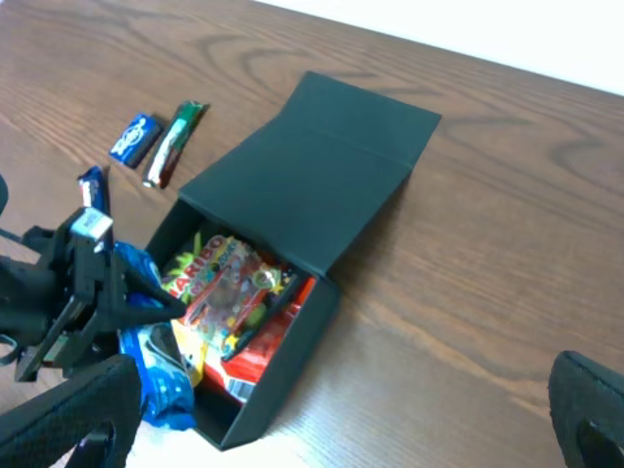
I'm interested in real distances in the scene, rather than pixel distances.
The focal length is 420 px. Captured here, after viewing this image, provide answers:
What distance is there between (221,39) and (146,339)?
496mm

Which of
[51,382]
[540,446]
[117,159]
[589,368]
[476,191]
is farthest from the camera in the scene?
[117,159]

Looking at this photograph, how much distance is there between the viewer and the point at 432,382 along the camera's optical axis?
412 millimetres

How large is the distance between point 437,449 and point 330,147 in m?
0.348

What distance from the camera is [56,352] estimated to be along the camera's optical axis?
309 mm

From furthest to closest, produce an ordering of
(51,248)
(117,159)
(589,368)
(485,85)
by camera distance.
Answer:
1. (117,159)
2. (485,85)
3. (51,248)
4. (589,368)

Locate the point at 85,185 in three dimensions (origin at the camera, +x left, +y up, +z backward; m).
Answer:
(0.317, 0.069, -0.611)

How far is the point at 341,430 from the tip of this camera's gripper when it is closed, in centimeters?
36.9

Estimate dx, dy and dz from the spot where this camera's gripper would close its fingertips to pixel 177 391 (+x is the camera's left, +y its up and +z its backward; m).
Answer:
(0.104, -0.081, -0.221)

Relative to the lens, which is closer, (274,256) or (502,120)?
(274,256)

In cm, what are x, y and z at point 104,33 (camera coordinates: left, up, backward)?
(35.4, 34.5, -74.0)

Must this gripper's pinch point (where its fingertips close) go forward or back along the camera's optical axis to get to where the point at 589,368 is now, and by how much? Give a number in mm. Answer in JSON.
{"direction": "back", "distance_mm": 17}

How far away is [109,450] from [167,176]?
539mm

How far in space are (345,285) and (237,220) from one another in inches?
5.41

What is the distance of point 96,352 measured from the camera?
33.8 centimetres

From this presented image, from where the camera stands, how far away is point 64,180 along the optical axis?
65.4 cm

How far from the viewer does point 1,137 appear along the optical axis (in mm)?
730

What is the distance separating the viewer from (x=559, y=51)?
0.447 m

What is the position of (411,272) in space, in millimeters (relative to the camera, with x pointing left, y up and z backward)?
(-109, -42, -453)

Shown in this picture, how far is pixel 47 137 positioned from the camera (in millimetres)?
697

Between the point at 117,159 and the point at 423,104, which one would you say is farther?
the point at 117,159

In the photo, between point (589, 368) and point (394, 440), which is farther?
point (394, 440)

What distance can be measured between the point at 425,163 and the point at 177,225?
29.6 centimetres

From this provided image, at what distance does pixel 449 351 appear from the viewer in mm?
416

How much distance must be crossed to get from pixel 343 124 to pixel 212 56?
0.257 metres

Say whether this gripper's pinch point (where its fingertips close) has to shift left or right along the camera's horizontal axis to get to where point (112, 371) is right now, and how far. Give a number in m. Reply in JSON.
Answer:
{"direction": "left", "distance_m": 0.047}

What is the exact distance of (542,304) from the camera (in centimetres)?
40.3
